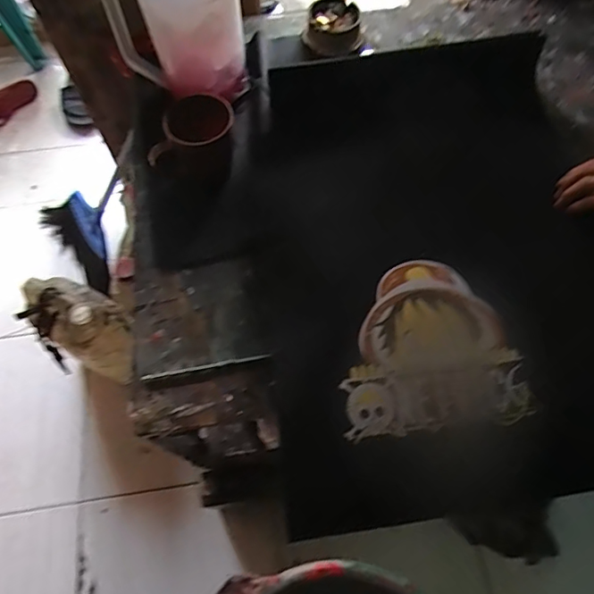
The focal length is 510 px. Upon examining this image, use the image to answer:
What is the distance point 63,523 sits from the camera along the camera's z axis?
111.7cm

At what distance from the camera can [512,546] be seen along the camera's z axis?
1035 millimetres

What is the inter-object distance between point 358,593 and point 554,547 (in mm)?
806

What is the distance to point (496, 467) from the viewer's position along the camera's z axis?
991 millimetres

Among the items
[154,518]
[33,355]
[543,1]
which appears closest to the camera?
[543,1]

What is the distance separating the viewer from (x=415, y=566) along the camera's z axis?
1.005 meters

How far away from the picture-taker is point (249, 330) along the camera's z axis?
1.968 feet

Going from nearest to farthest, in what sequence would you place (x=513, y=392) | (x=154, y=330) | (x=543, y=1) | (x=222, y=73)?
(x=513, y=392) < (x=154, y=330) < (x=222, y=73) < (x=543, y=1)

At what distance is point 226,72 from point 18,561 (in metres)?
1.054

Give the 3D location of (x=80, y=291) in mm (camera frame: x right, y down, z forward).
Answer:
(-434, -13, 1035)

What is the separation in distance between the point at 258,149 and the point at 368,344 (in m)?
0.311

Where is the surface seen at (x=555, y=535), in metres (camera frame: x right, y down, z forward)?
(0.523, 0.480, 1.054)

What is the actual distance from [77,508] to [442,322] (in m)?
0.939

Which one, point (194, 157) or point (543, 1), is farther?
point (543, 1)

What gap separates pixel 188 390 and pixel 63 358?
2.184 ft

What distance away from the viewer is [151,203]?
2.169ft

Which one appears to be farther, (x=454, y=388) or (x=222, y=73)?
(x=222, y=73)

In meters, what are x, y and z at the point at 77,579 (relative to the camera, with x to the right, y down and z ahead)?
(-0.438, 0.561, 1.073)

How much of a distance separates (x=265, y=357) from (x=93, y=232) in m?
0.892

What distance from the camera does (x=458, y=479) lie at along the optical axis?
100.7cm

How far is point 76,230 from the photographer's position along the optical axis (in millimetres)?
1369

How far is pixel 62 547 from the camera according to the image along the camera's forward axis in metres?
1.100

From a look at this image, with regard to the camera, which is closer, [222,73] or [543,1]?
[222,73]
